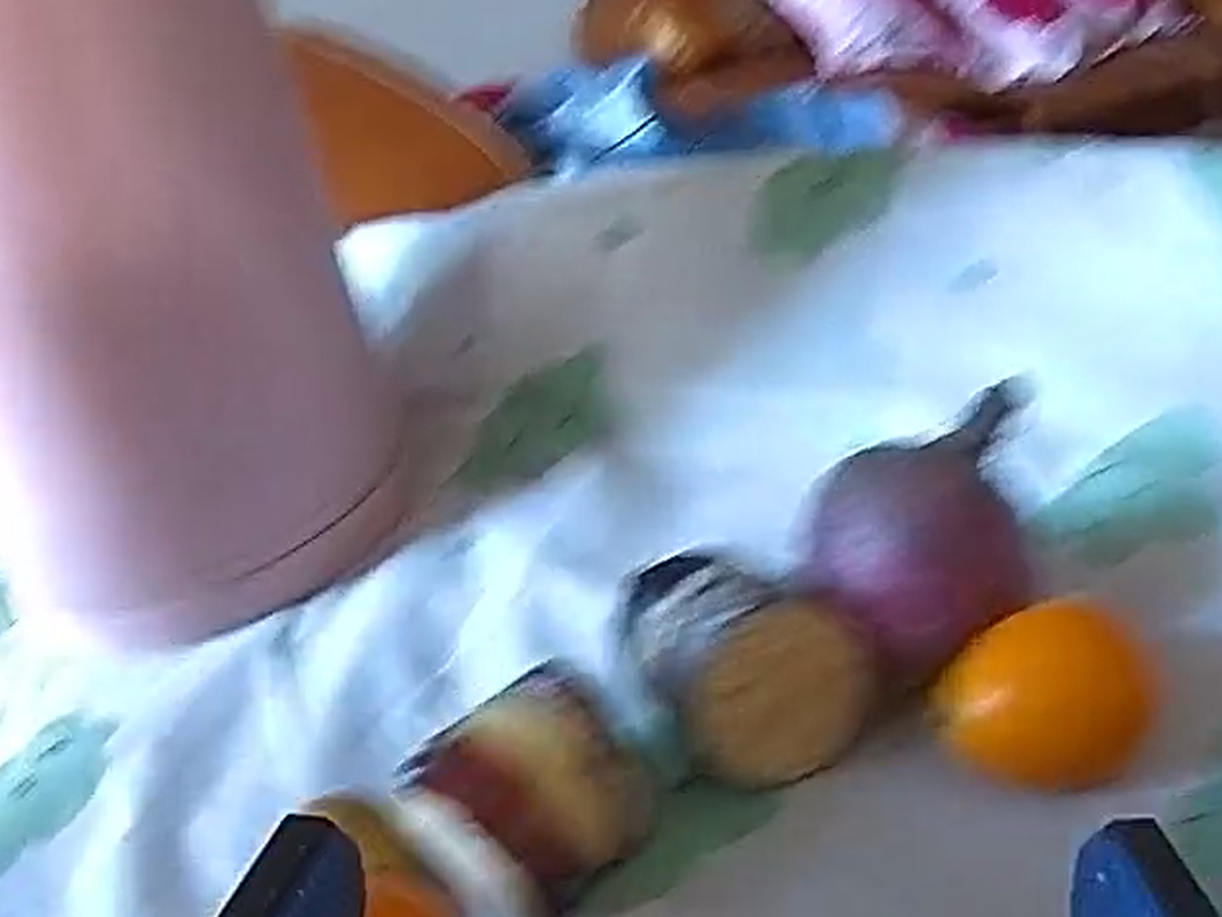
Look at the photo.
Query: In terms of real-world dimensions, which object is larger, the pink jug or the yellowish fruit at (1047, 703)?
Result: the pink jug
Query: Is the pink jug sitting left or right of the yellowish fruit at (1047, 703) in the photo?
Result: left
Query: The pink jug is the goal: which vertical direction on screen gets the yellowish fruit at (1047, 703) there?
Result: up
